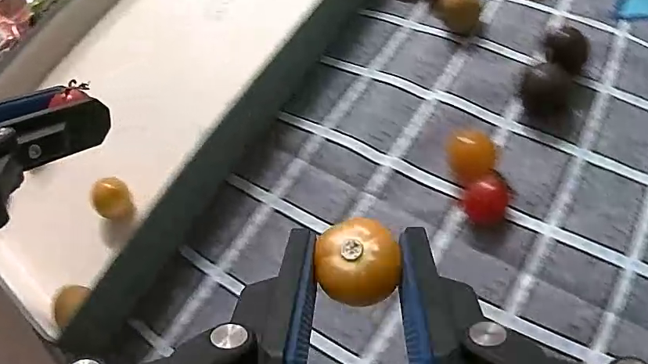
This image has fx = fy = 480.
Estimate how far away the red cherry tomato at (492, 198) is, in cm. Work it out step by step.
True span ~ 1.9 cm
Edge pixels: (466, 212), (508, 190)
Span in the image = sqrt((508 - 466)**2 + (212 - 190)**2) = 47 px
Distance = focal length * true span / span in the image = 480 * 1.9 / 47 = 19.4 cm
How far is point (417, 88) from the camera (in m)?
0.25
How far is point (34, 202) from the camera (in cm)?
24.6
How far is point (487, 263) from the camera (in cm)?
18.7
